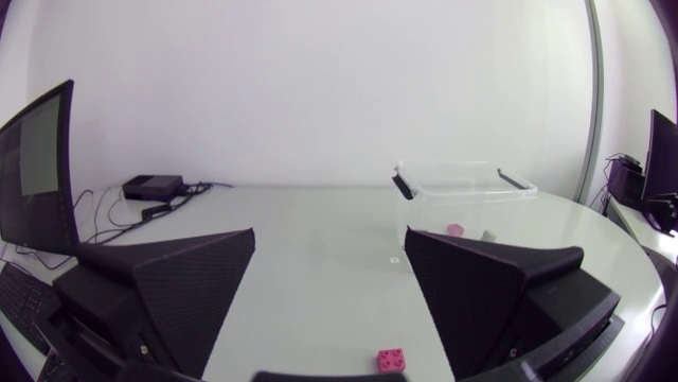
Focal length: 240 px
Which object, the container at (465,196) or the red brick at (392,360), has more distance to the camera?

the container

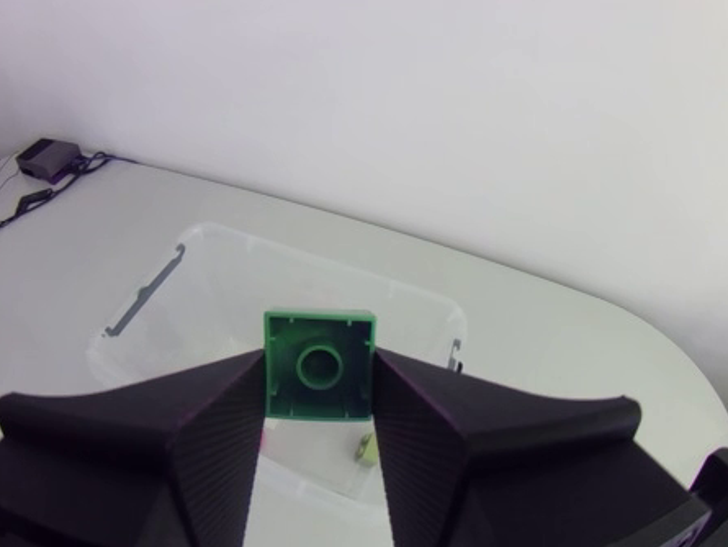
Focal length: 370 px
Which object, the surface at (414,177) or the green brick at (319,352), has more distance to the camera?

the surface at (414,177)

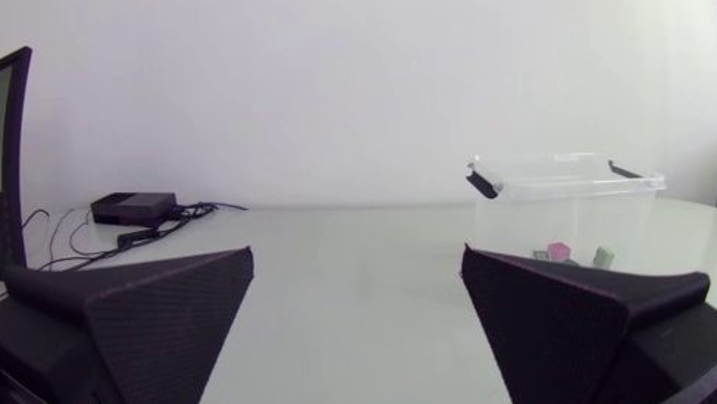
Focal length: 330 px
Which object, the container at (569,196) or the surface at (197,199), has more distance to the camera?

the surface at (197,199)

